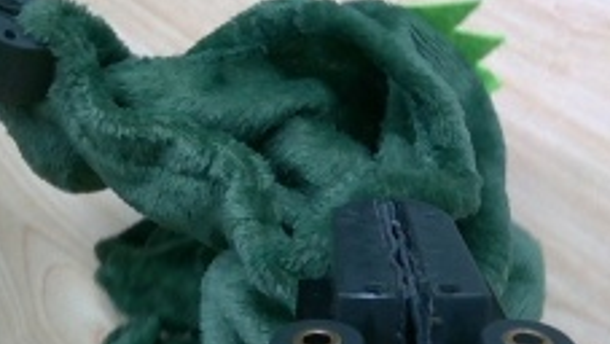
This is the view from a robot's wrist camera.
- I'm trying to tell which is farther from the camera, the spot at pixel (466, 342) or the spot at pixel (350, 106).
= spot at pixel (350, 106)
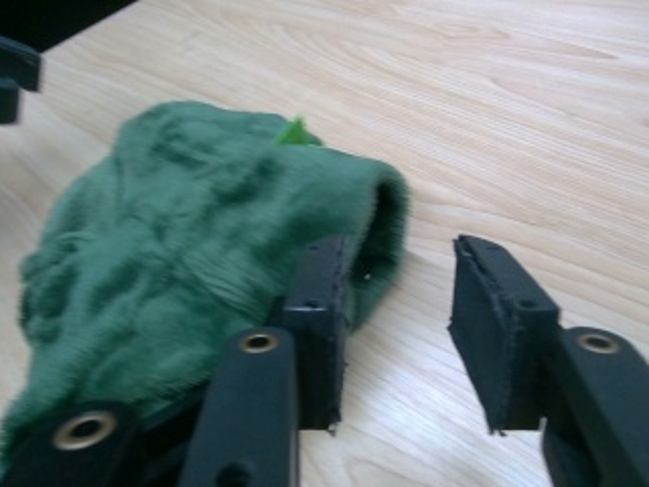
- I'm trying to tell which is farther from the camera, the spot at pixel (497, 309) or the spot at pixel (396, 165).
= spot at pixel (396, 165)
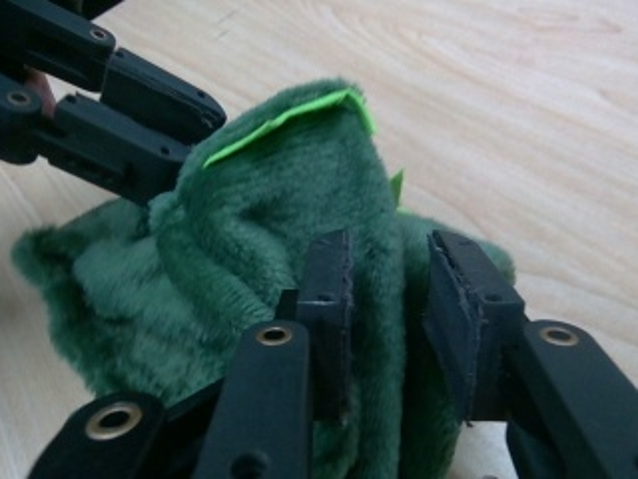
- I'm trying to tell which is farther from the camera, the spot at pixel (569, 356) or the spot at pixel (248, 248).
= spot at pixel (248, 248)
